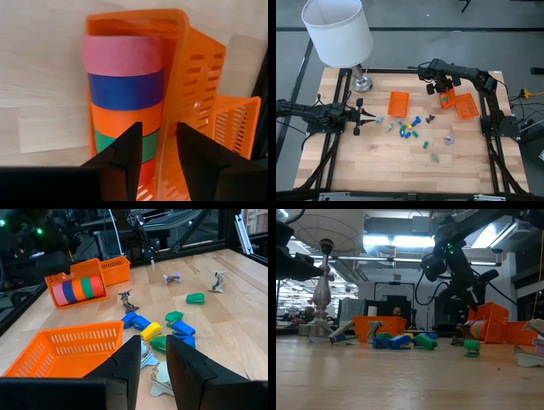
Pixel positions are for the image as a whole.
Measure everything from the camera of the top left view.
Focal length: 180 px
Horizontally, the tape seen at 122,95 is offset from the gripper to the left.
In camera coordinates, the tape seen at 122,95 has a depth of 113 mm.
In the plane at right angles to the fingers, the tool must move to align with the small orange basket seen at 190,72 by 15 mm to the right and 34 mm up.
Depth-wise, along the approach, the small orange basket seen at 190,72 lies in front of the fingers by 5 mm.
